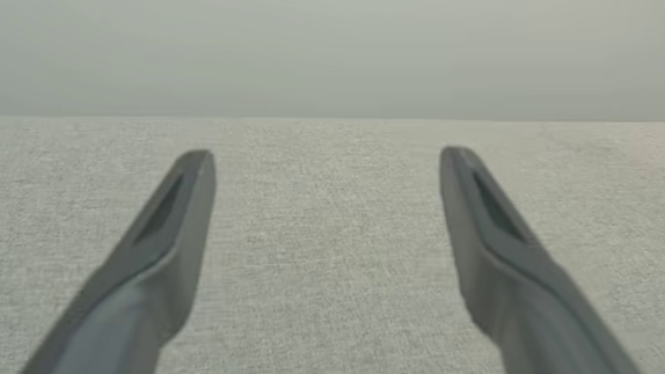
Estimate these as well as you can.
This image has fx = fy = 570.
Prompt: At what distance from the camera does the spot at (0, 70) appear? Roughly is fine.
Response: 52 cm

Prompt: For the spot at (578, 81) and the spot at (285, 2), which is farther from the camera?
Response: the spot at (578, 81)

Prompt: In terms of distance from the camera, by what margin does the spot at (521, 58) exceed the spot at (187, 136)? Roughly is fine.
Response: 28 cm

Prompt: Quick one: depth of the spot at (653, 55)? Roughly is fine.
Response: 67 cm

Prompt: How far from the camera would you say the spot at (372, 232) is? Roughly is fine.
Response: 30 cm

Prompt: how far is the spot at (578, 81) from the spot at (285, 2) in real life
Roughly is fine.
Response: 36 cm

